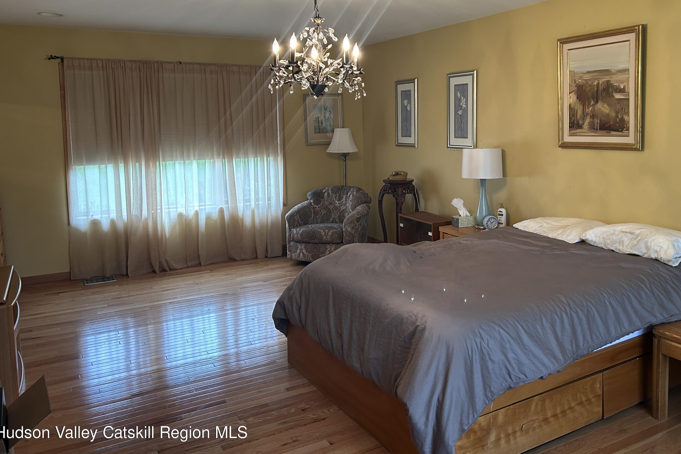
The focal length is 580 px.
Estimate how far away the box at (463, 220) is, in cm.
525.0
